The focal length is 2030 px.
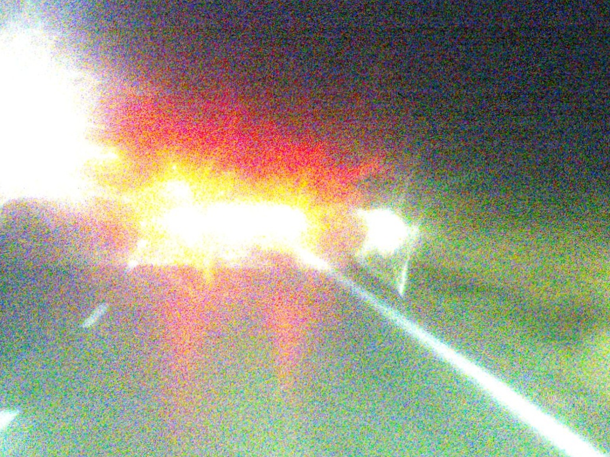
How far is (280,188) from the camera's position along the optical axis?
96.6 feet

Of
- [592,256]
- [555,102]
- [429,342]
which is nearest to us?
[429,342]

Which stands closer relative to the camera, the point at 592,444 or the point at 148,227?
the point at 592,444

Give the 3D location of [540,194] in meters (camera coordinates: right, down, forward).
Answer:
(5.07, -0.74, 43.72)

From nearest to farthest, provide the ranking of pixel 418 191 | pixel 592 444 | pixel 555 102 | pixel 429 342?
pixel 592 444, pixel 429 342, pixel 418 191, pixel 555 102

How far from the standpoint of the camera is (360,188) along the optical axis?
29487 mm

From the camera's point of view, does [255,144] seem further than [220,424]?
Yes

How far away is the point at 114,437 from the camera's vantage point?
12.3 metres

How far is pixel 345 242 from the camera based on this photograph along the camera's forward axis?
2952 cm

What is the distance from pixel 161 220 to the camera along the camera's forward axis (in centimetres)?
2936

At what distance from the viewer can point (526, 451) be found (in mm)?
11273

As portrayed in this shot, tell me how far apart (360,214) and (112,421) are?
54.1 ft

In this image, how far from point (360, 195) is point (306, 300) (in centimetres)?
171

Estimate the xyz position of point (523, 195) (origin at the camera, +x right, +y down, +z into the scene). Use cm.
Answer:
(498, -74, 4609)

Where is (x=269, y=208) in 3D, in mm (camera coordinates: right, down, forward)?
(-513, -293, 29464)

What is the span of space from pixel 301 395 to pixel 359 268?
1502 cm

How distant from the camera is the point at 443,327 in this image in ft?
68.6

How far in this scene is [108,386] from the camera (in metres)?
15.7

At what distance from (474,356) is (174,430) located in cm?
502

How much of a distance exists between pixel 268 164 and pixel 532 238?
5.07 meters

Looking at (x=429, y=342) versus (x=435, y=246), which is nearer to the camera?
(x=429, y=342)

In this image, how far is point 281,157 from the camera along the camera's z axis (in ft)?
96.3

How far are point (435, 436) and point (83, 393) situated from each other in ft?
11.0
